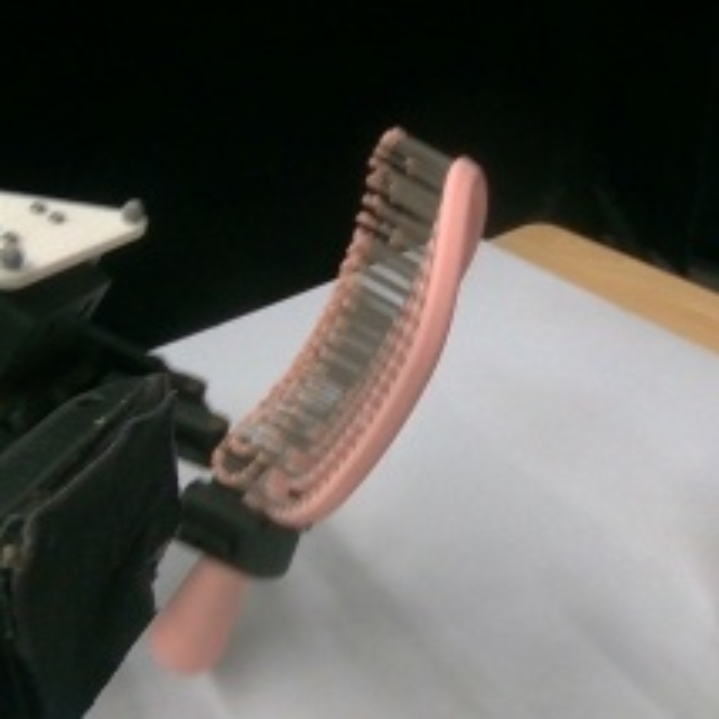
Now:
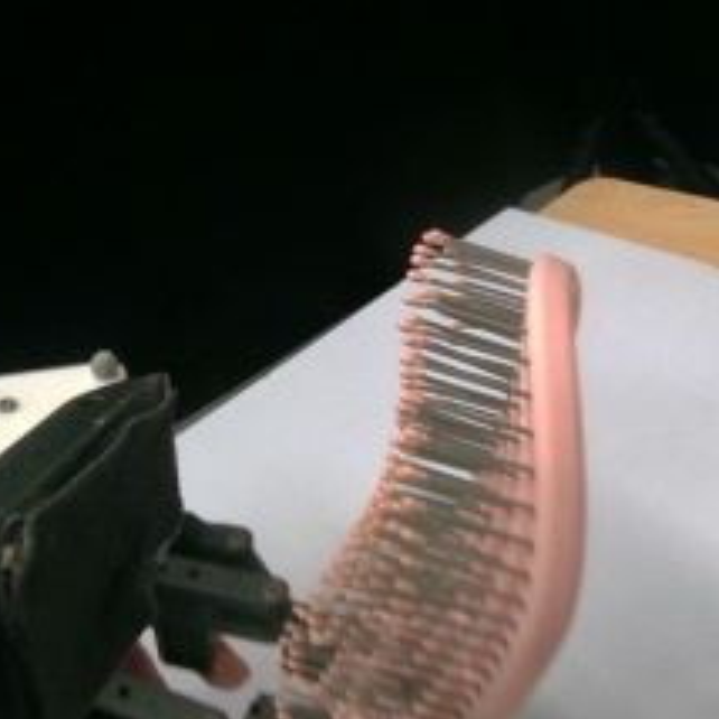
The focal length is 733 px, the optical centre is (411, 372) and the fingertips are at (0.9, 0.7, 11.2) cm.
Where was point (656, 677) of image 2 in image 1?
[498, 596]
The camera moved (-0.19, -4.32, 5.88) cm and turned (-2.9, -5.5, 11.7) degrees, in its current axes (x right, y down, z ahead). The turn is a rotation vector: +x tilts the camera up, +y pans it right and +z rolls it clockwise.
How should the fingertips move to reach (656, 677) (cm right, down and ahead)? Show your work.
Same point in image 1: (498, 596)
Lens distortion: small
Corrected for the turn = (498, 596) rotated by (2.9, 5.5, -11.7) degrees = (609, 531)
Disparity in y = 531 - 677 = -146 px
Pixels from centre = 531 - 372 = 159 px
Depth = (focal length * move down - pixels from centre * move ahead) / disparity = (733 * (-4.32) - 159 * 5.88) / (-146) = (-3166.56 - 934.92) / (-146) = -4101.48 / (-146) = 28.1 cm
Right of the camera: about 9.5 cm
Down from the camera: about 11.8 cm
From the fingertips = (right, down, depth) - fingertips = (9.5, 11.8, 28.1) - (0.9, 0.7, 11.2) = (8.6, 11.1, 16.9) cm
Between the fingers? no
